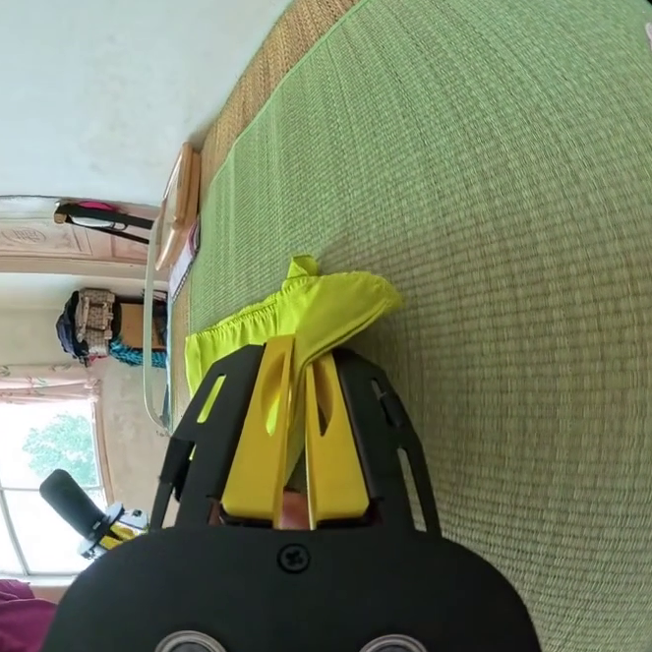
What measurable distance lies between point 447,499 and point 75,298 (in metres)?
2.997

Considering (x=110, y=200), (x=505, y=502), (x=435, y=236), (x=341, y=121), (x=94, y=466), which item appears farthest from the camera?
(x=94, y=466)

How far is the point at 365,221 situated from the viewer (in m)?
0.298

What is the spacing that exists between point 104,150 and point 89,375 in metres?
2.900

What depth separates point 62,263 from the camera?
1666 millimetres

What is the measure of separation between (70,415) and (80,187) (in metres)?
3.097

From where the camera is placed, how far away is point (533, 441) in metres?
0.153

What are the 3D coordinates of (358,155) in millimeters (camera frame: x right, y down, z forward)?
(44, -211, 308)

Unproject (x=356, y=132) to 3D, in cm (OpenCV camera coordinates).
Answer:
(4.4, -25.0, 31.0)

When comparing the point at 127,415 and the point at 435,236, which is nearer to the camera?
the point at 435,236

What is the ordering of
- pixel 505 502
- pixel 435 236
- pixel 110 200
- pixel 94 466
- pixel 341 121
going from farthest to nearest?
pixel 94 466 > pixel 110 200 > pixel 341 121 > pixel 435 236 > pixel 505 502

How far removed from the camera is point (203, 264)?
78.2cm

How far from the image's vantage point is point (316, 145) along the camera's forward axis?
1.222 ft

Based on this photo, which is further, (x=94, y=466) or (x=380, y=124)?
(x=94, y=466)

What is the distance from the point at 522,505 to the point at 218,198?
0.862 m

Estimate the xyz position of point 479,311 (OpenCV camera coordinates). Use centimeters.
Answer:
(12.0, -1.3, 19.8)

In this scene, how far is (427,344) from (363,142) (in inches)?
10.05

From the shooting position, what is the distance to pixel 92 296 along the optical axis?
6.733 ft

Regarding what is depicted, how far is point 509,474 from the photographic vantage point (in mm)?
160

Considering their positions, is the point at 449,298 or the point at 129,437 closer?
the point at 449,298

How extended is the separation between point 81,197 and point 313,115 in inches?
56.27

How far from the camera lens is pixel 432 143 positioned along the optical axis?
9.07 inches

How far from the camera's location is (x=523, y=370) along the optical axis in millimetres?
168
